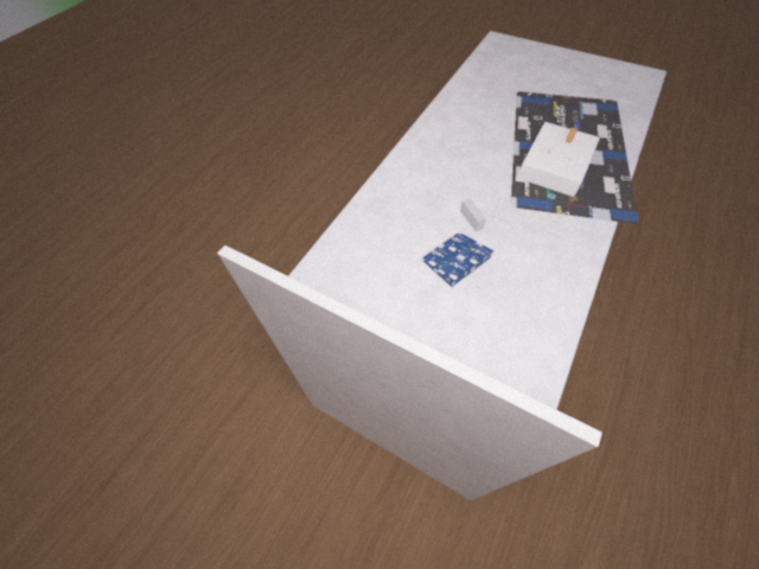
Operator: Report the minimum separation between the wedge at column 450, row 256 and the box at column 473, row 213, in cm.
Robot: Approx. 2.9 cm
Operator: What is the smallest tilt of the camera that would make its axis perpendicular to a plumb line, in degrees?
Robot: Approx. 57°
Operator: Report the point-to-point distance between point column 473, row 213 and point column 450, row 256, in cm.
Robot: Approx. 13.3 cm
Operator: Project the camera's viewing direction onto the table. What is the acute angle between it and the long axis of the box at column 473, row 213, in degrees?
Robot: Approx. 21°
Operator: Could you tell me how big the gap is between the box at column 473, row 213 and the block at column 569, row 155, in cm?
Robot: Approx. 19.2 cm
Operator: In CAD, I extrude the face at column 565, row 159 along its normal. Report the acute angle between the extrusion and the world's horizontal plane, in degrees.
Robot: Approx. 90°
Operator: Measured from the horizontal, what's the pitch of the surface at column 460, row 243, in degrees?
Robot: Approx. 15°
